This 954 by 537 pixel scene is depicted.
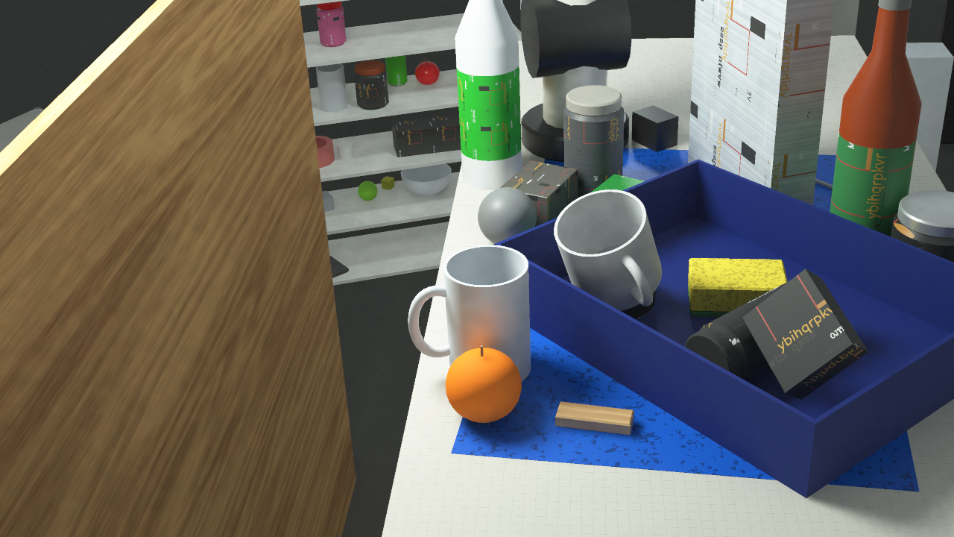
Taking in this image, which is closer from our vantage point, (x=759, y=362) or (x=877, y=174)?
(x=759, y=362)

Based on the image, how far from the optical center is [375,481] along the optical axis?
2.483m

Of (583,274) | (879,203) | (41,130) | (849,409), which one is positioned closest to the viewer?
(849,409)

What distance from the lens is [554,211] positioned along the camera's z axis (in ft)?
4.563

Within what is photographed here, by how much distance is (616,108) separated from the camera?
140.3cm

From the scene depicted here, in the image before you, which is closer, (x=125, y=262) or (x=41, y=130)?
(x=41, y=130)

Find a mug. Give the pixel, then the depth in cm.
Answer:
[605,233], 121.3 cm

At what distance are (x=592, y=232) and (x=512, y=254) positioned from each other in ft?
0.402

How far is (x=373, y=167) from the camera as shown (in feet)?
10.127

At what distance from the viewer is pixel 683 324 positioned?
120.1cm

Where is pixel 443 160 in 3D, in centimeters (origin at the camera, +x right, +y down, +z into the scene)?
(-8.6, -27.9, 310.5)

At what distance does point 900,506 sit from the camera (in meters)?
0.959

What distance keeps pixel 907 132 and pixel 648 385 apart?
377 millimetres

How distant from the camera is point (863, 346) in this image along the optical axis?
3.296 ft

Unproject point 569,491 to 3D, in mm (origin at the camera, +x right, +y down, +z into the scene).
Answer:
(77, 184, 992)

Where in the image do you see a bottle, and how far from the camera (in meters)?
[878, 127], 1.184 meters

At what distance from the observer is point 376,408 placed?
8.877 ft

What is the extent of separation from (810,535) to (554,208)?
56.1cm

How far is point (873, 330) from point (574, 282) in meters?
0.298
